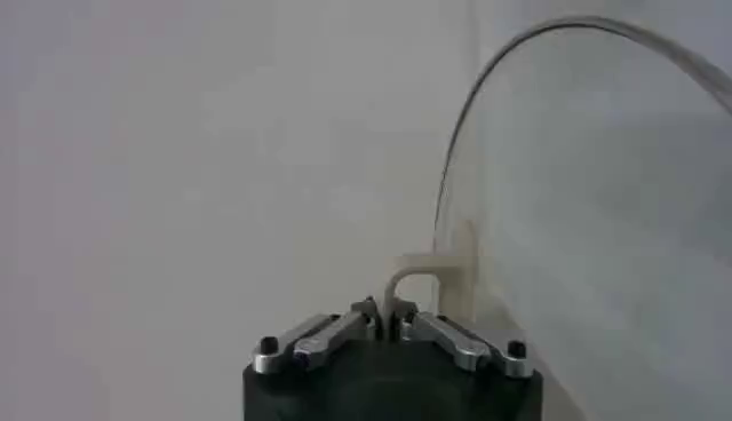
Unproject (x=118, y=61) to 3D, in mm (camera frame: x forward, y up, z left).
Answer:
(491, 196, 322)

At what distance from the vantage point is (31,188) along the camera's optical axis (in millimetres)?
508

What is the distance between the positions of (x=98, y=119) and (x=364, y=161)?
361 millimetres

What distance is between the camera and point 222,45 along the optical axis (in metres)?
0.489

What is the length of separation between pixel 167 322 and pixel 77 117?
0.303 meters

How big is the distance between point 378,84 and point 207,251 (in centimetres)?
32.1

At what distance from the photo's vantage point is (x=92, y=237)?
0.512 m

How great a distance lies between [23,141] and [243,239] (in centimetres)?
32.3

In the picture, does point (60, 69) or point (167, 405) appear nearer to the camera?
point (60, 69)

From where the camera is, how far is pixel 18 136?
0.505 m

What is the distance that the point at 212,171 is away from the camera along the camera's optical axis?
50.4 centimetres

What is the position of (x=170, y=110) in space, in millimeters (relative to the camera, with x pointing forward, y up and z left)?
(498, 133, 255)

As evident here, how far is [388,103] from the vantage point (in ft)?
1.623

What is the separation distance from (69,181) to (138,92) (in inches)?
6.09

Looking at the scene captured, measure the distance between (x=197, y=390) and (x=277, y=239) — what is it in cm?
25.3

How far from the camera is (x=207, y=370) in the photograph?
0.536 m

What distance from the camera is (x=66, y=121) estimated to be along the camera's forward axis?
1.649ft

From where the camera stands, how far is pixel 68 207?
50.9cm

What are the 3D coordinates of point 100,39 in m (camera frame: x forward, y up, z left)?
(0.482, 0.221, 0.340)
